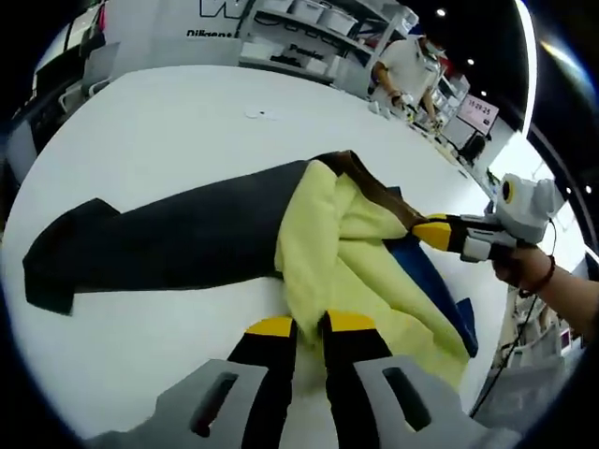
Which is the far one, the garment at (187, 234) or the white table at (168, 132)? The white table.
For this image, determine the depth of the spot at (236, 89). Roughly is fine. 389 mm.
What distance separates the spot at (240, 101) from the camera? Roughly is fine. 336 mm.
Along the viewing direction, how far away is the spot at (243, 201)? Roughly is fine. 167 mm.
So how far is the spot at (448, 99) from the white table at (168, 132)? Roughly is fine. 4876 mm.
